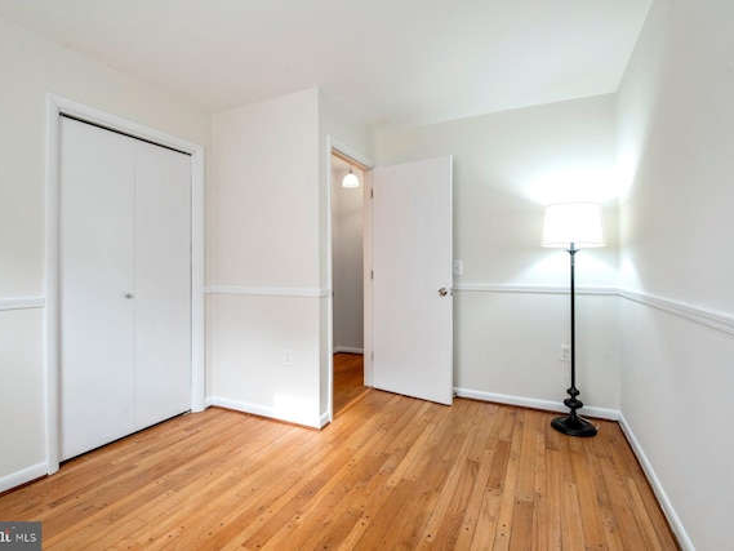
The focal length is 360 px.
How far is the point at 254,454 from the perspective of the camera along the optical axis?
220 cm

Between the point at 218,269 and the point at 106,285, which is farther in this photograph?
the point at 218,269

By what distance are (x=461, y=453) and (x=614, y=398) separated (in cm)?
133

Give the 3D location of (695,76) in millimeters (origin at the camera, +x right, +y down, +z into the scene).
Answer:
(1211, -733, 1341)

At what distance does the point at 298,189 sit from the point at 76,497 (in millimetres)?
2137

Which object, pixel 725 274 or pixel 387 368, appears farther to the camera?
pixel 387 368

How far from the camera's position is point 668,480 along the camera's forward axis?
5.28 feet

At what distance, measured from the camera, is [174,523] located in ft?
5.25

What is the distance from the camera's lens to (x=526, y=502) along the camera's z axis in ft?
5.70

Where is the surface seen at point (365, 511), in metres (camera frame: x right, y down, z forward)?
(-0.01, 1.10, 1.68)

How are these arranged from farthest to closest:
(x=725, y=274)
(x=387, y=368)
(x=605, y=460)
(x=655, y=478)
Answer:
1. (x=387, y=368)
2. (x=605, y=460)
3. (x=655, y=478)
4. (x=725, y=274)

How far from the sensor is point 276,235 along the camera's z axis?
2.71 m

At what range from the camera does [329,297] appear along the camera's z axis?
2.72 m

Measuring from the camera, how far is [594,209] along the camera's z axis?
239 centimetres

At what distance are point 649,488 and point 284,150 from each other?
2.96m

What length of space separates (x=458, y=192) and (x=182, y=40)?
7.26 feet

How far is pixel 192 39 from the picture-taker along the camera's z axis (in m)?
2.03

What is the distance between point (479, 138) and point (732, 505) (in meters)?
2.68

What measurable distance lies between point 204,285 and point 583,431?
295 centimetres

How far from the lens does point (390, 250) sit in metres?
3.25

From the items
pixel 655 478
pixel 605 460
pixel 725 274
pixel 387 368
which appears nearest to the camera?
pixel 725 274

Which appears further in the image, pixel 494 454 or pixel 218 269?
pixel 218 269

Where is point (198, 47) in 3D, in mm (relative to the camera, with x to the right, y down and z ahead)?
(-987, -1331, 2098)
